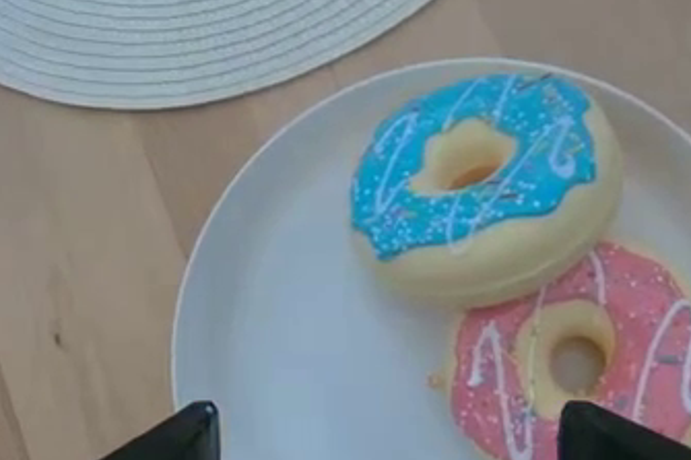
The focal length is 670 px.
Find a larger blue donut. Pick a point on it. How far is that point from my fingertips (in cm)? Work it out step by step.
Where the fingertips would meet: pixel (406, 440), depth ≈ 10.9 cm
Larger blue donut: pixel (533, 108), depth ≈ 19.4 cm
Forward = object depth − fingertip depth = 19.4 − 10.9 = 8.5 cm
Right of the fingertips ≈ 4.5 cm
Down from the fingertips ≈ -8.2 cm
Distance = √(forward² + right² + down²) = √(8.5² + 4.5² + (-8.2)²) = 12.6 cm
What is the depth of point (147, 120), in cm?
27.4
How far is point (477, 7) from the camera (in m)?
0.244
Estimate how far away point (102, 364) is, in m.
0.267
